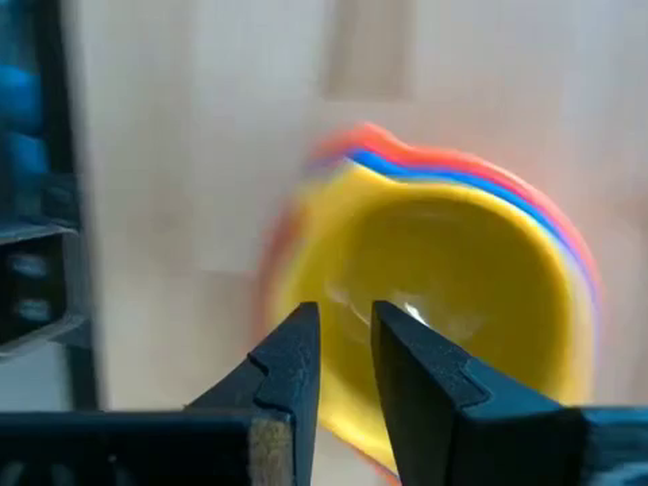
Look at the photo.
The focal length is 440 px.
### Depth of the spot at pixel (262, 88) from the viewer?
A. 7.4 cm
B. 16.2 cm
B

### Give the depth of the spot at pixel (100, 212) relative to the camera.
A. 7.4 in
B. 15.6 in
A

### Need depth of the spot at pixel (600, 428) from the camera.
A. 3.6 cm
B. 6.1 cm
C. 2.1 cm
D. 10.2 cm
A

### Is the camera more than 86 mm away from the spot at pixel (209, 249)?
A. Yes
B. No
A

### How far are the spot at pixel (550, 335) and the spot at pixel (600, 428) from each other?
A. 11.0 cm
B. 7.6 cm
B

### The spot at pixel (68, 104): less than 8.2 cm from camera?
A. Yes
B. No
B

